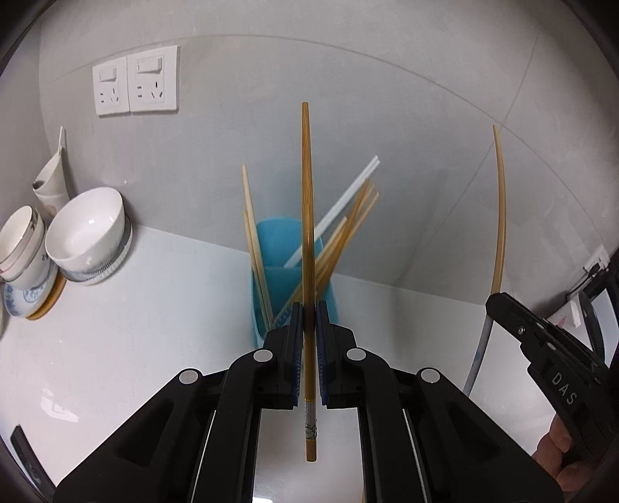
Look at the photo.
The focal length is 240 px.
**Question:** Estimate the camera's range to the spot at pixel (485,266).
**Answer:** It's roughly 0.352 m from the lens.

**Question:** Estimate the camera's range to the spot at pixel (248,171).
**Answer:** It's roughly 0.288 m from the lens.

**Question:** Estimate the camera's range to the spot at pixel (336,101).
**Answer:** It's roughly 0.211 m from the lens.

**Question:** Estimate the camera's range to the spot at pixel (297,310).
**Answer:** It's roughly 0.111 m from the lens.

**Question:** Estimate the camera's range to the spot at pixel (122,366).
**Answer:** It's roughly 0.232 m from the lens.

